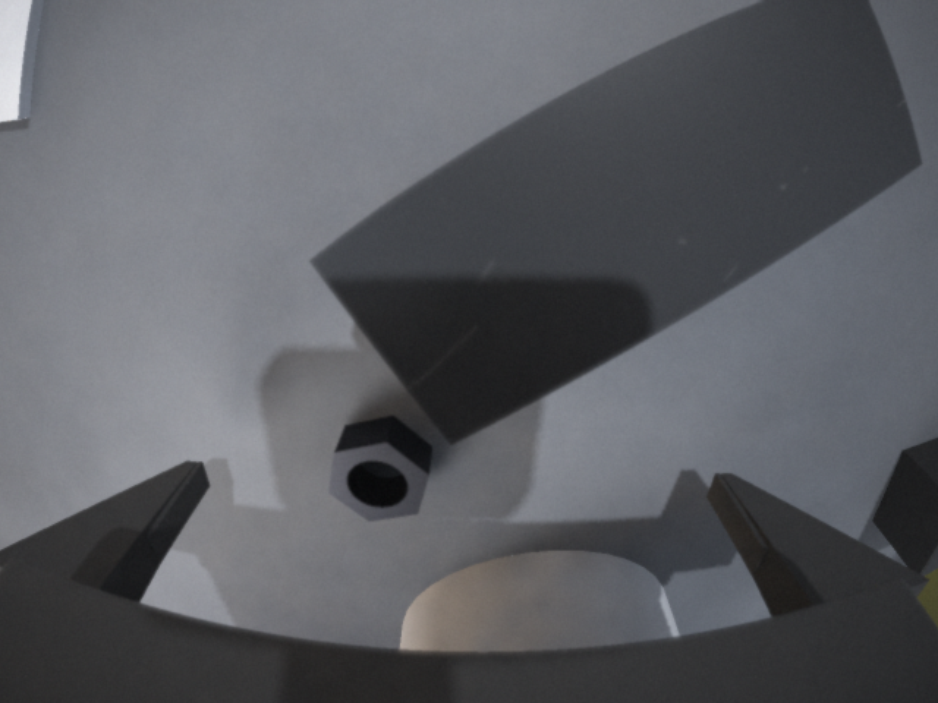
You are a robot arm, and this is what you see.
Question: Give me the side offset to the cube at (937, 503), measured from the fingertips.
A: right by 14.0cm B: left by 14.0cm
Answer: A

Question: In which lateral direction, left or right, does the nut at (374, 488) sit relative to the gripper?
A: left B: right
Answer: A

Question: Give me the in-plane correction for aiming the gripper at the block at (625, 207).
A: right by 1.7cm, down by 5.6cm B: right by 1.7cm, up by 5.6cm
Answer: B

Question: How far does the arm still need to advance before the fingertips are even with the nut at (374, 488)?
Answer: 0.8cm

Question: how far forward must the claw go to be level with pixel (34, 450)
Answer: 1.4cm

